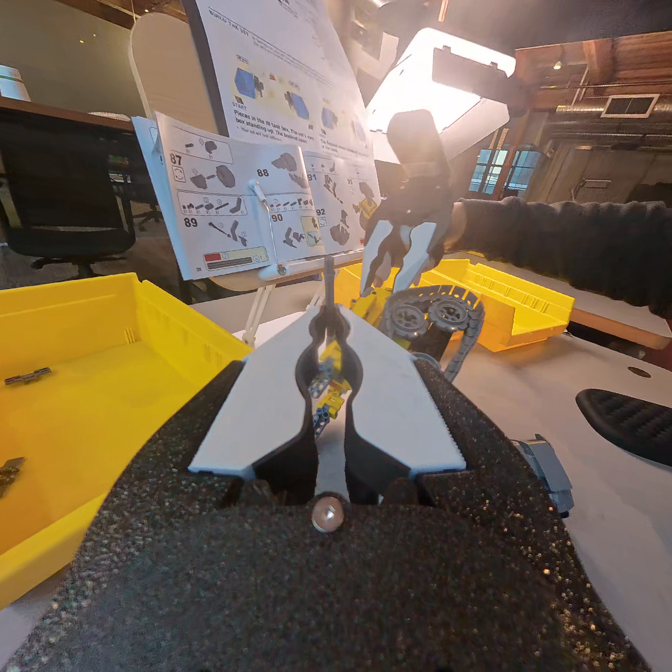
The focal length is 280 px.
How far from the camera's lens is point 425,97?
596 mm

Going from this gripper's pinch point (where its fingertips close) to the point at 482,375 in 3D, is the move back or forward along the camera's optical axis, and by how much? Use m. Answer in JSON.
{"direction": "forward", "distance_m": 0.326}

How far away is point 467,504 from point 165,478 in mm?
64

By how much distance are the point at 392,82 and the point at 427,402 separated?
0.706 meters

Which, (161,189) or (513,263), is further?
(513,263)

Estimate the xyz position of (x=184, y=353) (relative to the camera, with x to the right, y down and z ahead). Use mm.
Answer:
(-192, 22, 358)

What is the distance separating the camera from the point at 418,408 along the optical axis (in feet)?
0.259

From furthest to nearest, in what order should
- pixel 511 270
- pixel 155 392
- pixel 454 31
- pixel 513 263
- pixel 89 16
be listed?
1. pixel 89 16
2. pixel 511 270
3. pixel 454 31
4. pixel 513 263
5. pixel 155 392

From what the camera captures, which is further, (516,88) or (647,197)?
(647,197)

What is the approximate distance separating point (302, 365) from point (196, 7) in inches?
14.50

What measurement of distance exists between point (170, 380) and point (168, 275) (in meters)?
2.473

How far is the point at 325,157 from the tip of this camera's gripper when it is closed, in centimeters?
31.6

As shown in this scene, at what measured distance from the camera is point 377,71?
2.261m

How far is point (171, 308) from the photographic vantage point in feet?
1.160

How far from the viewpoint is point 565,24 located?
8.592ft

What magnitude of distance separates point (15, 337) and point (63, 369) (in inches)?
2.24

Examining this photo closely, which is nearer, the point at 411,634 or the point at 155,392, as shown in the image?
the point at 411,634

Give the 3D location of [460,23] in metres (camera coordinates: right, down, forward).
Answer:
(1.210, -3.030, 2.735)

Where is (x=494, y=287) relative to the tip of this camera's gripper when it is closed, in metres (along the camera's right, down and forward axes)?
(0.410, -0.111, 0.579)

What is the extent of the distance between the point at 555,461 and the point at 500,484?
0.918 ft

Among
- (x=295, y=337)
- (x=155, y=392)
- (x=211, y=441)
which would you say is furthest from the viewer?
(x=155, y=392)

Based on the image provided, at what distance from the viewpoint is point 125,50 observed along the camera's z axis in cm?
295.0

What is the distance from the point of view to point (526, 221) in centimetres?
34.9

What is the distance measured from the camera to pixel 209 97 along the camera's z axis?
0.264 m

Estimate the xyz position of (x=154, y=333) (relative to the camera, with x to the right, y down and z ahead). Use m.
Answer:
(-0.258, -0.004, 0.401)

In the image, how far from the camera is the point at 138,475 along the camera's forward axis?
2.45 inches

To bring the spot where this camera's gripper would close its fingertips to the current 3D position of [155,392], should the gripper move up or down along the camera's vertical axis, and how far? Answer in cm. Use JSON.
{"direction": "down", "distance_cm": 8.3}
